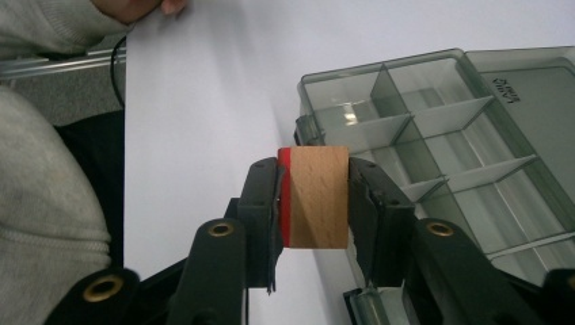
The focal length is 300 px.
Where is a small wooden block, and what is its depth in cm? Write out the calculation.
Pixel: (313, 192)
Edge pixels: (313, 146), (313, 247)
Apparent size = 247 − 146 = 101 px
Real size ≈ 3.1 cm
Distance = focal length × real size ÷ apparent size = 300 × 3.1 ÷ 101 = 9.2 cm
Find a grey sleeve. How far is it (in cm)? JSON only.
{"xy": [58, 26], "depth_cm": 26.5}
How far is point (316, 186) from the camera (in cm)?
8.8
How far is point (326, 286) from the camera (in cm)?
18.9
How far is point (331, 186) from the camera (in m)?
0.088
